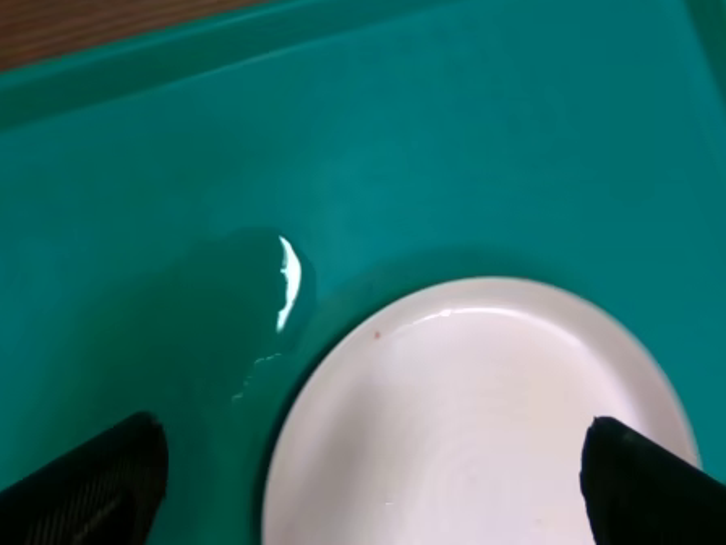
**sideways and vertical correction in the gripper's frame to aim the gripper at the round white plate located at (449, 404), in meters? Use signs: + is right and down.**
(0.034, 0.092)

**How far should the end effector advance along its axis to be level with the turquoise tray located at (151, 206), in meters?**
0.132

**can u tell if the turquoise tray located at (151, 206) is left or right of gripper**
left

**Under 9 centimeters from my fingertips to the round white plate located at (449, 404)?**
no

